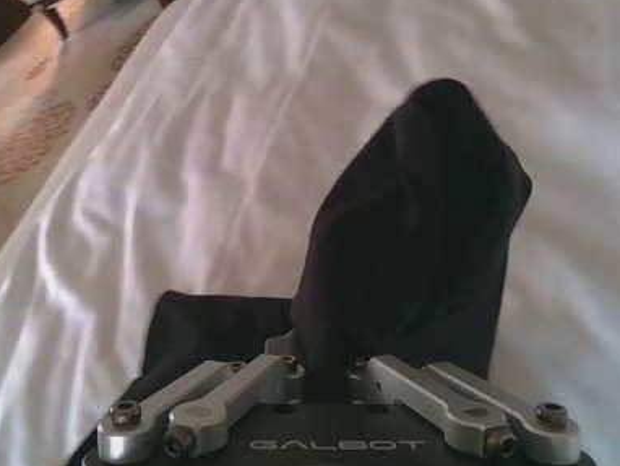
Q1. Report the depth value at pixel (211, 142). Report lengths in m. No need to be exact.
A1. 0.73 m.

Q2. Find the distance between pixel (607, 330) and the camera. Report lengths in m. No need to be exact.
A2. 0.38 m.

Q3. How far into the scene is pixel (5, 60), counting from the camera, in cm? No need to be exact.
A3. 425 cm.

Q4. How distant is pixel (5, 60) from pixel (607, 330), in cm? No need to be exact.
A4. 467 cm.

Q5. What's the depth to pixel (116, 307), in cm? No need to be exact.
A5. 62 cm.

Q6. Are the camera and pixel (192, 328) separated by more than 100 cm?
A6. No.

